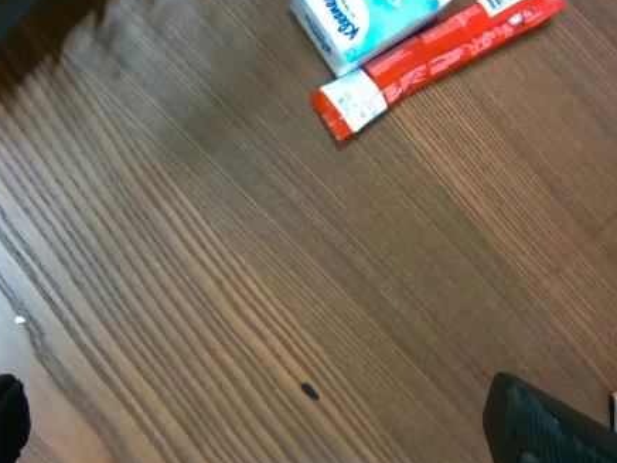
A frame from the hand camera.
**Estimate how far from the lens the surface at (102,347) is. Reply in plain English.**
The estimated depth of the surface at (102,347) from the camera is 9.6 inches.

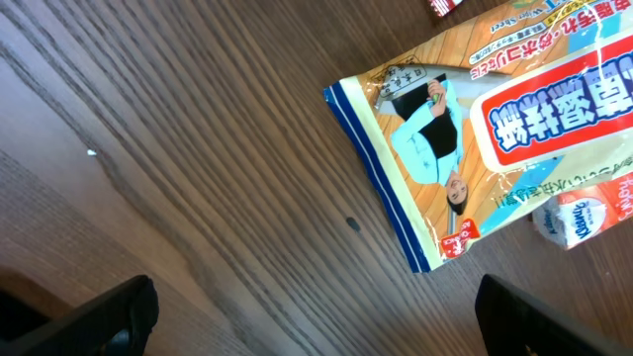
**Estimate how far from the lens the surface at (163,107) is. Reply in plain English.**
The estimated depth of the surface at (163,107) from the camera is 7.1 inches.

